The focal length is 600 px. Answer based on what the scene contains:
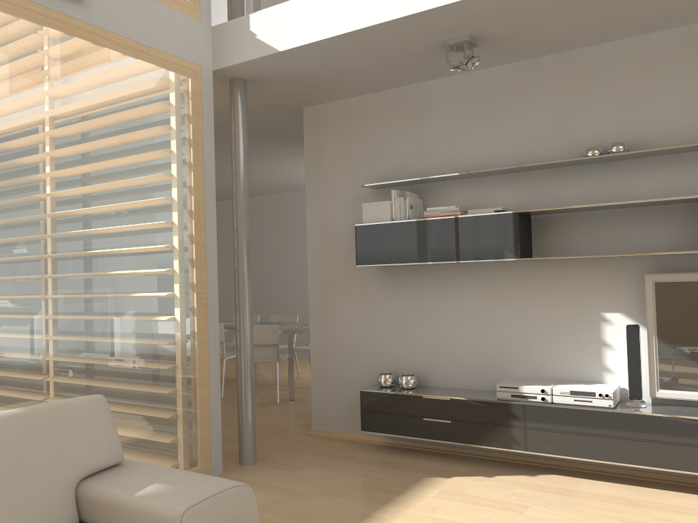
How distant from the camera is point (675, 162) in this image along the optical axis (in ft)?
11.8

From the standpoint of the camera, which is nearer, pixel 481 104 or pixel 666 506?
pixel 666 506

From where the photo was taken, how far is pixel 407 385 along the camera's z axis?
431 cm

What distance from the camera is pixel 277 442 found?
474 cm

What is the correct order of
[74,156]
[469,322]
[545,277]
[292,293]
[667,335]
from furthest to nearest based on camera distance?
[292,293]
[469,322]
[545,277]
[667,335]
[74,156]

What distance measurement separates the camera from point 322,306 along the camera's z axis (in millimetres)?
4930

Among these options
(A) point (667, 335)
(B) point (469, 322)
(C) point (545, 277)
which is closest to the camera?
(A) point (667, 335)

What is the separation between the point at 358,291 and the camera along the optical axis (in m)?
4.75

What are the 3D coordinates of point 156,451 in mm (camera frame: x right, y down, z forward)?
(-1134, 1122, 3561)

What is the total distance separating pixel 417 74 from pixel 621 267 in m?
1.90

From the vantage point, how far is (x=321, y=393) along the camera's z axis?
16.2 ft

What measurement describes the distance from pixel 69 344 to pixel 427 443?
8.40ft

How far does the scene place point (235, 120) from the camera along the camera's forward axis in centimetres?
423

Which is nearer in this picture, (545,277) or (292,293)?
(545,277)

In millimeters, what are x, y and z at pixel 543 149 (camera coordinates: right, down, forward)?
(1289, -742, 4003)

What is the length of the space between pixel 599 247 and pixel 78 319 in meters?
3.09

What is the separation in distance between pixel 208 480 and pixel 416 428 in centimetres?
227

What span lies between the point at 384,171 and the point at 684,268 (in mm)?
2139

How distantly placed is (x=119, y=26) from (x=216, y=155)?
11.1 feet

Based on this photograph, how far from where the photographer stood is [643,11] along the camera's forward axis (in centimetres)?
336

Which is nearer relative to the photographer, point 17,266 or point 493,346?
point 17,266

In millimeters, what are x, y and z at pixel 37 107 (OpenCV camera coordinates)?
(-1559, -772, 3021)

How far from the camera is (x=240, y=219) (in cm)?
421
